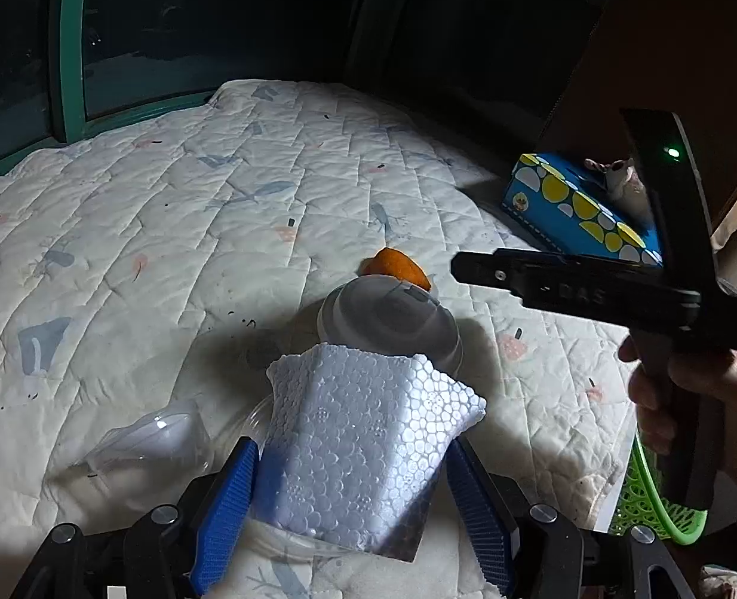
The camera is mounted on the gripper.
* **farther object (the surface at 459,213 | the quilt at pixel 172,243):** the surface at 459,213
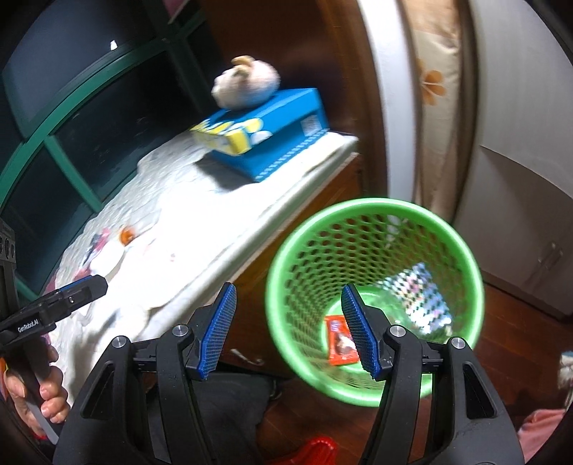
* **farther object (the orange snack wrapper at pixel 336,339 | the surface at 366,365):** the orange snack wrapper at pixel 336,339
